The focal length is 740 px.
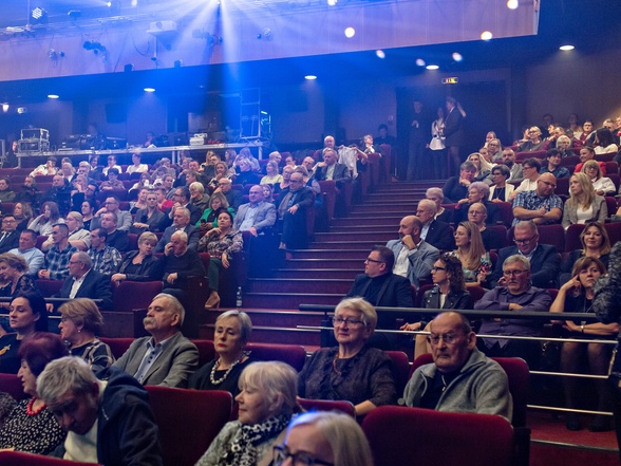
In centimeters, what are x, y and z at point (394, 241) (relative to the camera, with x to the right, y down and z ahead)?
(57, 6, 509)

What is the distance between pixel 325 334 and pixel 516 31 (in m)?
7.07

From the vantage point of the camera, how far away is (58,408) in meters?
2.21

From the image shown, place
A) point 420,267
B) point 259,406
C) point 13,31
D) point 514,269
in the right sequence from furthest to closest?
point 13,31 → point 420,267 → point 514,269 → point 259,406

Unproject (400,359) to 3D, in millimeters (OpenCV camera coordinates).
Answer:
(363, 513, 3016)

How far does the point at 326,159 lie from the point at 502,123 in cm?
516

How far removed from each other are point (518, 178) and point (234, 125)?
7443 millimetres

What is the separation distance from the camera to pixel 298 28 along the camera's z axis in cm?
1078

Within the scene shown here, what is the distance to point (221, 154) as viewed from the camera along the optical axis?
1146cm

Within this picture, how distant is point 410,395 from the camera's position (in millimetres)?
2715

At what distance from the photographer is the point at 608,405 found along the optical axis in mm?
3257

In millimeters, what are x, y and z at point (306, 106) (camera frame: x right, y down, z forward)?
(-71, -2255, 13102)

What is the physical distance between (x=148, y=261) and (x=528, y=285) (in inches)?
105

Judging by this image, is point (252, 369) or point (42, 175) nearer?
point (252, 369)

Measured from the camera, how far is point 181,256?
5.05 metres

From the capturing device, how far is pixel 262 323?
5.22 meters

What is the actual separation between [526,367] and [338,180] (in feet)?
16.7

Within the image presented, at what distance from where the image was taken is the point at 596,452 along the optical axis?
9.32 ft

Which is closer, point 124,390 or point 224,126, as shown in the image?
point 124,390

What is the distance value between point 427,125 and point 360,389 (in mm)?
8892

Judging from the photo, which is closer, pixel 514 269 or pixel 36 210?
pixel 514 269

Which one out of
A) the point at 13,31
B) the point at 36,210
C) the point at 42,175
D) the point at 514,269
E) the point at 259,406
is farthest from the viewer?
the point at 13,31

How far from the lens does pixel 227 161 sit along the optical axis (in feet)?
30.0
